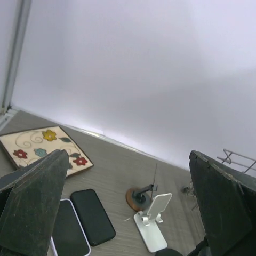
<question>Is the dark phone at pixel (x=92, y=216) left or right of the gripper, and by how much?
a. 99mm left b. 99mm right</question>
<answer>a</answer>
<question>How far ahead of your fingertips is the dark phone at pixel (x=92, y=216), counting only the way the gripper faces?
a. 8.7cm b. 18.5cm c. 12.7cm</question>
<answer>a</answer>
